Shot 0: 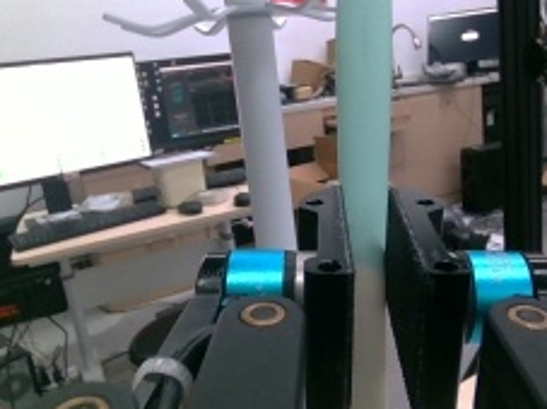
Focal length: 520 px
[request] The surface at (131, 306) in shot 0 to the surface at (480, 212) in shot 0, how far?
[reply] 2.2 metres
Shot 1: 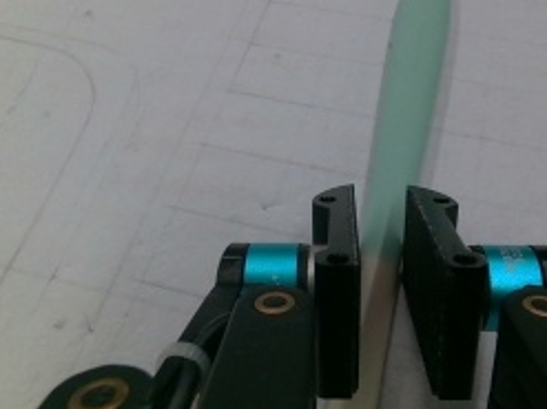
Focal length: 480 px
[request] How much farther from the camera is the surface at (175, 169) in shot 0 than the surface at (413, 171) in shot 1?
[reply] 1.6 metres
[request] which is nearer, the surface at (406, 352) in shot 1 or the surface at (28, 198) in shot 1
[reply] the surface at (406, 352) in shot 1
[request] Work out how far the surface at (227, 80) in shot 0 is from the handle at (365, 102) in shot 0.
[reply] 2.0 metres
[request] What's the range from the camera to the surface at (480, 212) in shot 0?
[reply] 3.3 metres
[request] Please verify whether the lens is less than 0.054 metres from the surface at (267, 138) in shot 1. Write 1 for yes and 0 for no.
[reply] 0
